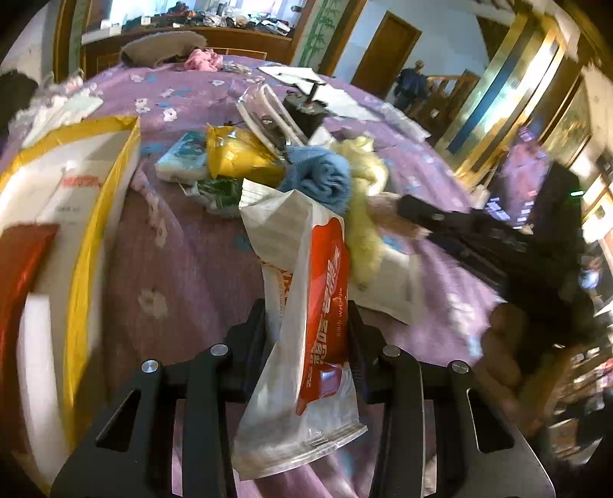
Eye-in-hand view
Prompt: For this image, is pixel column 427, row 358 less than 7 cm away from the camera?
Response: No

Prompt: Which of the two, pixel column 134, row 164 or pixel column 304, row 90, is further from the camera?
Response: Pixel column 304, row 90

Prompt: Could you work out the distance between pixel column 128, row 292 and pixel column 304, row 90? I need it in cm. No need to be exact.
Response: 49 cm

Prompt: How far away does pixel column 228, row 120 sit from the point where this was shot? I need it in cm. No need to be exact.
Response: 24 cm

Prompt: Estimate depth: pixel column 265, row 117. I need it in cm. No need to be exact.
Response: 15 cm

